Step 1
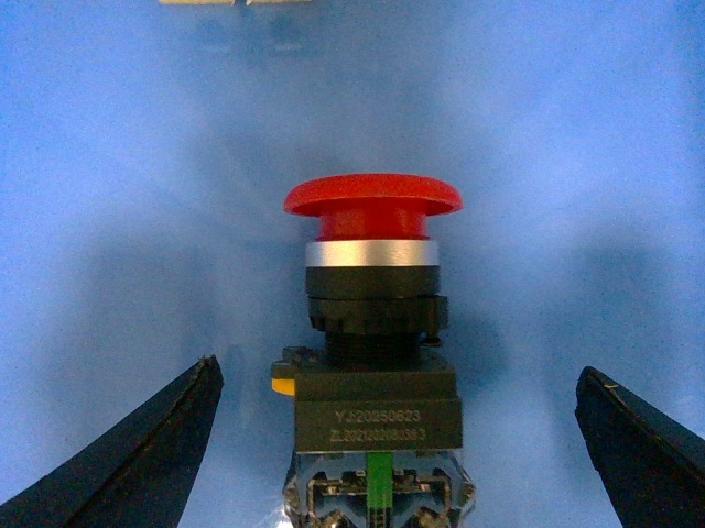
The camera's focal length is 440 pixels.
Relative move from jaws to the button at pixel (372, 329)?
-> left by 0.2 inches, then up by 0.6 inches, then back by 0.2 inches
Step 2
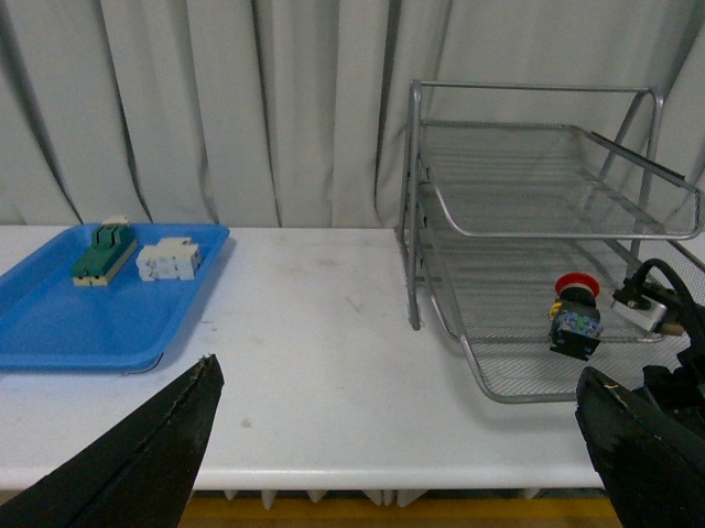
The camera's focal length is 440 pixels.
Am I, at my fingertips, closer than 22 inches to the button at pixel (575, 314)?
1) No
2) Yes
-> 2
